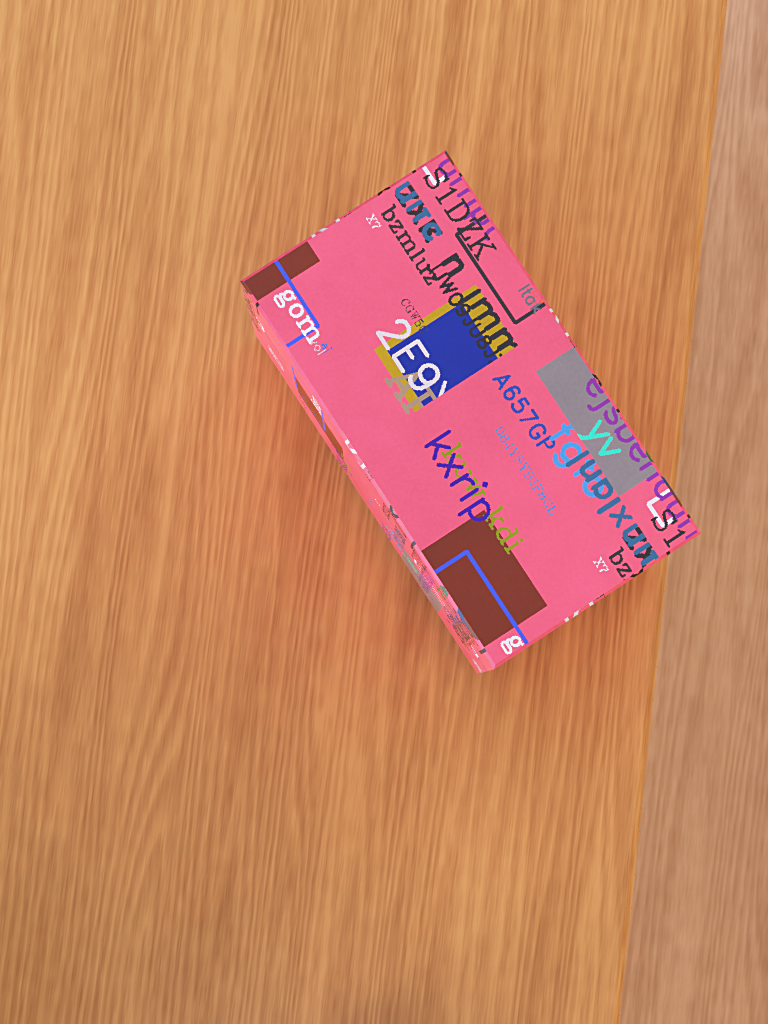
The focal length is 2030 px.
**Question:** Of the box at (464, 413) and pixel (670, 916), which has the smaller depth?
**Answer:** Pretty sure it's the box at (464, 413).

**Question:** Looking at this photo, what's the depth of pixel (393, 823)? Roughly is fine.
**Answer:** The depth is 58cm.

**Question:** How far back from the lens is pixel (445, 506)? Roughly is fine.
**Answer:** Pixel (445, 506) sits about 51cm away.

